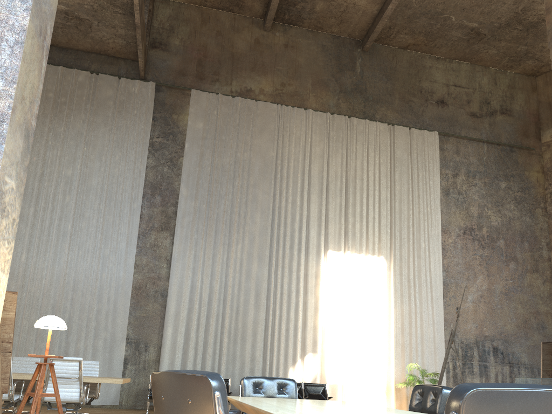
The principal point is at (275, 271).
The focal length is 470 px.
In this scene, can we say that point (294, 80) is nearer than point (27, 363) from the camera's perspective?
No

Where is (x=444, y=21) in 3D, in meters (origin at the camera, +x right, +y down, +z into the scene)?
(5.07, -7.47, 14.20)

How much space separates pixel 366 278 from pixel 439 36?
812cm

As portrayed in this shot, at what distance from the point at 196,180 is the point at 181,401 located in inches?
435

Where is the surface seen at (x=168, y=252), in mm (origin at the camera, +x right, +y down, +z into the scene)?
(-2792, -497, 12359)

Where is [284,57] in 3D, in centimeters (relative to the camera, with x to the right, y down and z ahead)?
(27, -648, 1438)

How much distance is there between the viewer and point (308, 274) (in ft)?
42.2

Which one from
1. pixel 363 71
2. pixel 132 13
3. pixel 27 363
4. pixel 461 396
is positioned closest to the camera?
pixel 461 396

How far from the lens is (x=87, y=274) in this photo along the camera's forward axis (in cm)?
1161

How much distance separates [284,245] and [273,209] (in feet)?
3.48

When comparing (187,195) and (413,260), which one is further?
(413,260)

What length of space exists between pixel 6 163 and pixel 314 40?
43.1 feet

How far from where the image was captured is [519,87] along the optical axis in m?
16.2

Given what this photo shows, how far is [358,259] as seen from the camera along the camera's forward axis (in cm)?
1336

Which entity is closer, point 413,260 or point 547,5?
point 547,5

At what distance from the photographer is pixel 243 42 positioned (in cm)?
1417

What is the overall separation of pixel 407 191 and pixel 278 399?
37.2 ft

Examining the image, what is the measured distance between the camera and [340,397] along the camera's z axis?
40.9 feet

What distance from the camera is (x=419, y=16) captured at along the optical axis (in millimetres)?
14065

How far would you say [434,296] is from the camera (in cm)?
1362

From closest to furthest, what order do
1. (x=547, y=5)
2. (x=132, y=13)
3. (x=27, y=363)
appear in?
(x=547, y=5)
(x=27, y=363)
(x=132, y=13)

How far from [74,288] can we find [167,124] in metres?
5.12

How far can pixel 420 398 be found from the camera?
410cm
